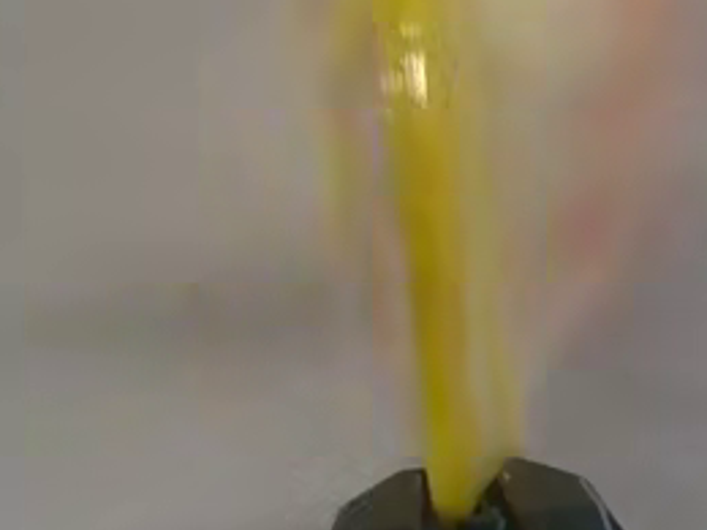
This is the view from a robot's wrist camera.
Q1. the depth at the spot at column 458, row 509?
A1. about 90 millimeters

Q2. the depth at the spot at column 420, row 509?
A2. about 83 millimeters

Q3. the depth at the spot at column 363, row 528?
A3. about 80 millimeters

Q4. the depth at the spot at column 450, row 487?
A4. about 93 millimeters

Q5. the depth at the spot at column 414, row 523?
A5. about 80 millimeters

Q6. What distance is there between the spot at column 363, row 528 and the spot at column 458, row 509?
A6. about 13 millimeters

